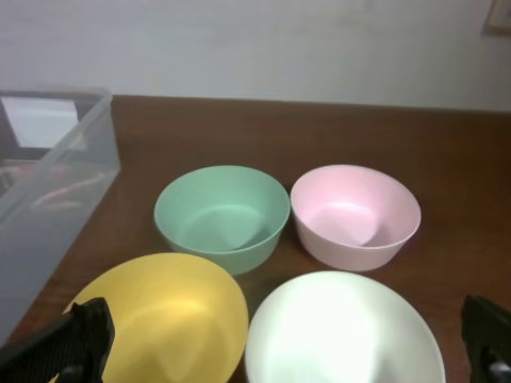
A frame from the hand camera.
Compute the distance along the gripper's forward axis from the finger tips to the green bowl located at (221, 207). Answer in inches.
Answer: 10.2 inches along the approach axis.
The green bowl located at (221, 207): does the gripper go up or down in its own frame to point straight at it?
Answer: To aim directly at the green bowl located at (221, 207), the end effector must shift, in its own frame, down.
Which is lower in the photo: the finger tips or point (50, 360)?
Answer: Point (50, 360) is lower in the photo.
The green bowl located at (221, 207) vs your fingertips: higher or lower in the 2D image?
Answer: The green bowl located at (221, 207) is higher in the 2D image.
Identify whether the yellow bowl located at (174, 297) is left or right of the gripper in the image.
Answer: Easy: left.
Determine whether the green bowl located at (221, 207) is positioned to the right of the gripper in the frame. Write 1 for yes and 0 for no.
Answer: 0
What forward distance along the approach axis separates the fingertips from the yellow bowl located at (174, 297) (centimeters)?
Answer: That'd be 13.9 centimeters.
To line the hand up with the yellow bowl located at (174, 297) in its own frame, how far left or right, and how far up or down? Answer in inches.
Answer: It's 3.3 inches to the left and 4.6 inches down.
